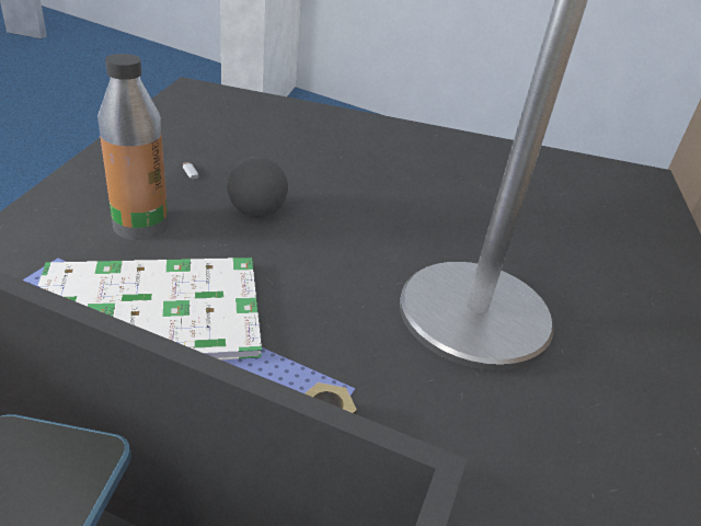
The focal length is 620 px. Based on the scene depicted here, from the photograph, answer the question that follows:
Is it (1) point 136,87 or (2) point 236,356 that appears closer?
(2) point 236,356

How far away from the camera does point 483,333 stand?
55.7 cm

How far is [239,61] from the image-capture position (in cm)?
243.6

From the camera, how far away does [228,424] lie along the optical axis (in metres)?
0.290

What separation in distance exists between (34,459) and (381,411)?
10.53 inches

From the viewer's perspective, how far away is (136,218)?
2.036ft

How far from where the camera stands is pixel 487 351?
539 millimetres

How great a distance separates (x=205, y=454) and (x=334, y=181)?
0.513 metres

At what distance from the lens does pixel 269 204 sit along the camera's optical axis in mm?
662

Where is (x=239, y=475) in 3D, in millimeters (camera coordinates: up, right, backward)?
(-106, -56, -310)

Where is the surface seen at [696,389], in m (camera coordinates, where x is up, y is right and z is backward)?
(-0.113, 0.308, -0.549)

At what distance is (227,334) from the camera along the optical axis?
1.722ft

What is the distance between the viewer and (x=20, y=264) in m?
0.584

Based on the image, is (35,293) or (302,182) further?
(302,182)

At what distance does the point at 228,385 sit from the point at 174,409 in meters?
0.045

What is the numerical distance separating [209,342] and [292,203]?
0.257 meters

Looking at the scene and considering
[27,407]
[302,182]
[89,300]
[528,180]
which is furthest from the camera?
[302,182]

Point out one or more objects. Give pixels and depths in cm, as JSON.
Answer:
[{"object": "bottle", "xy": [133, 152], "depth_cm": 57.8}]
